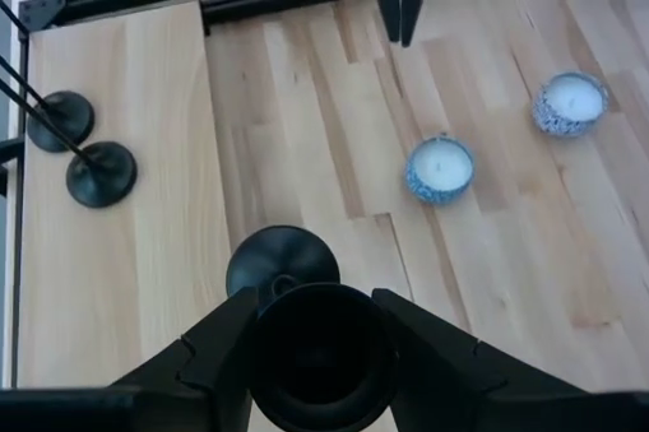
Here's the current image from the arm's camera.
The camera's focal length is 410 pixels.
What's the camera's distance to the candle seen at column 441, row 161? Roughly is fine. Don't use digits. three hundred ninety-seven millimetres
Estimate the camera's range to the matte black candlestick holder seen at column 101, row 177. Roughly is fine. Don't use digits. three hundred eighty-four millimetres
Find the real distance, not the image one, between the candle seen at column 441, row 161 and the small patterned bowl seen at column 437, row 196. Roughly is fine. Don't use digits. thirty-five millimetres
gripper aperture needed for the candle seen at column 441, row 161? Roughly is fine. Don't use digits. fifty-eight millimetres
